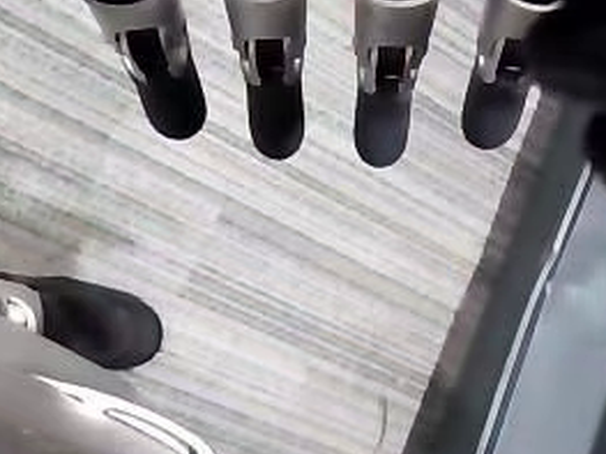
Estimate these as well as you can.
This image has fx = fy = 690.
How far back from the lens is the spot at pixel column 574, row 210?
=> 0.581 m
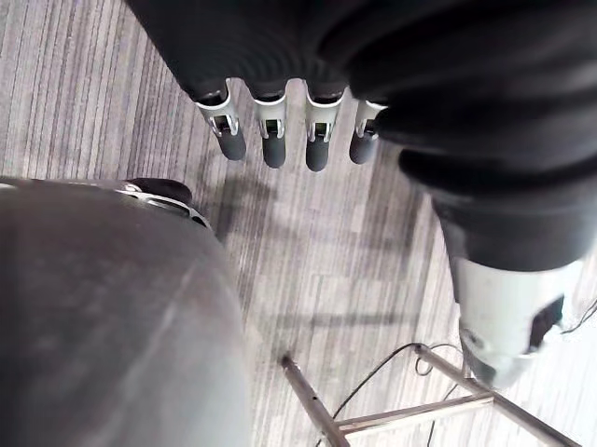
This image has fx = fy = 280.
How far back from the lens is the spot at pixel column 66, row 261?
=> 0.111 m
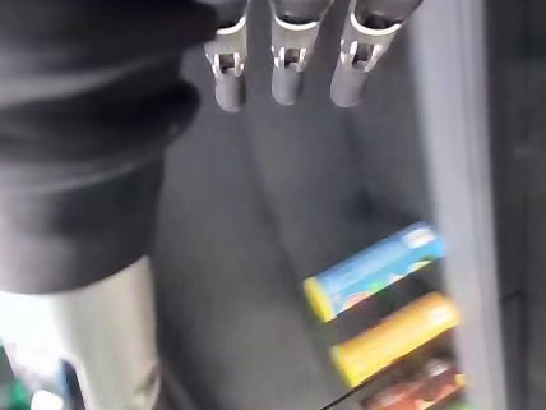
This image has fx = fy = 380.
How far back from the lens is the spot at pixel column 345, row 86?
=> 0.162 m
